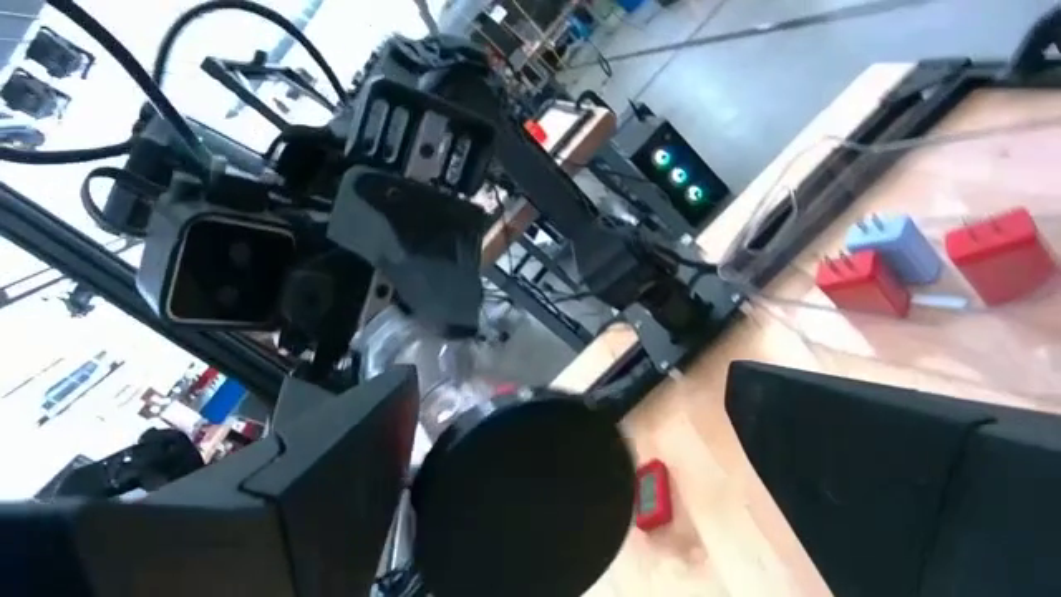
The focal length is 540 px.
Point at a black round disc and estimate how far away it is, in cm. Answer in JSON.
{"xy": [524, 478], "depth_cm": 9.5}
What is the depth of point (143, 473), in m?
0.650
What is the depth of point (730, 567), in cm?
41.7
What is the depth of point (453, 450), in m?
0.090
